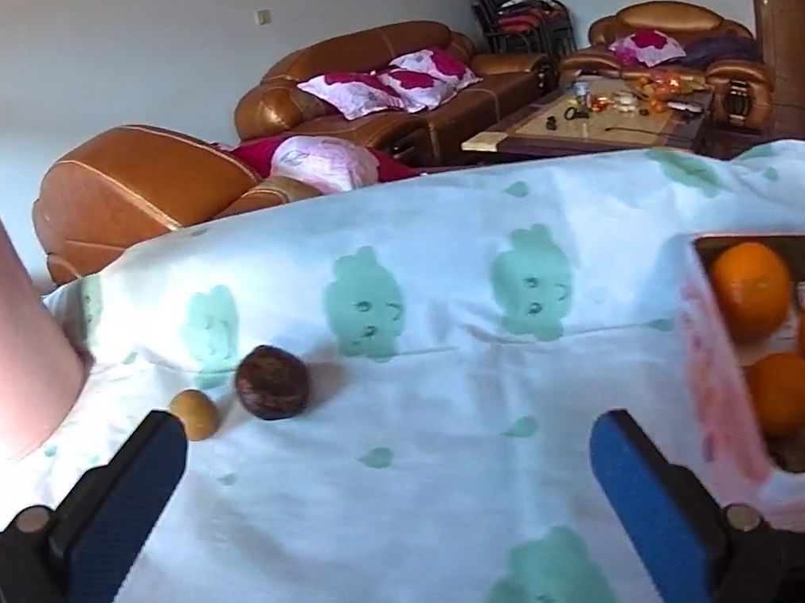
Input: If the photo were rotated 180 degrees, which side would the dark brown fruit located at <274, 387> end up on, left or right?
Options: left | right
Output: right
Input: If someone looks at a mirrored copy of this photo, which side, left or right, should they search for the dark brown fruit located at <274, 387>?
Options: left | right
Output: right
